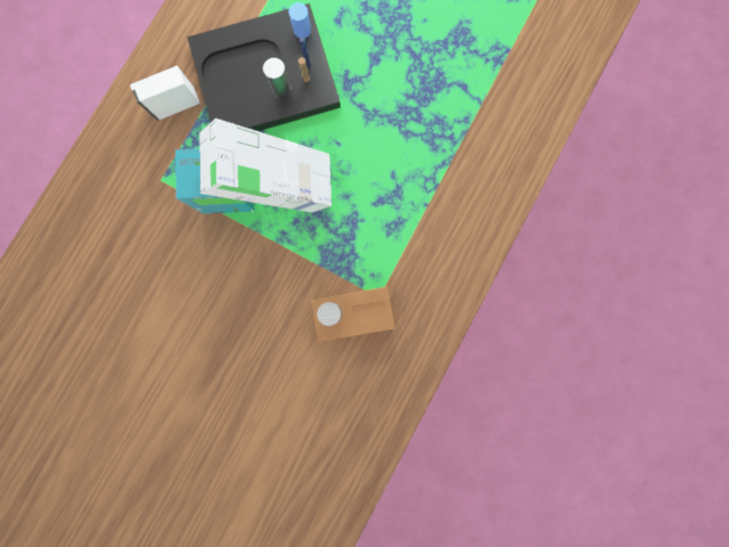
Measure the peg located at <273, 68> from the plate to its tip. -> ~5.0 centimeters
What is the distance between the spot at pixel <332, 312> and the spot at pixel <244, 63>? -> ~36.3 centimeters
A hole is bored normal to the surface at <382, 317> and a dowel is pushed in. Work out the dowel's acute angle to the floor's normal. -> ~0 deg
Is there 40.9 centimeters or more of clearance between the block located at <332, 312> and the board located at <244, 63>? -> no
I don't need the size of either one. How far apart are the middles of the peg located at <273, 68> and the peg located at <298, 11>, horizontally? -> ~9.0 centimeters
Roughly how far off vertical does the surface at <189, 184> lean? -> ~90 deg
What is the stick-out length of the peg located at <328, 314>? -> ~4.1 centimeters
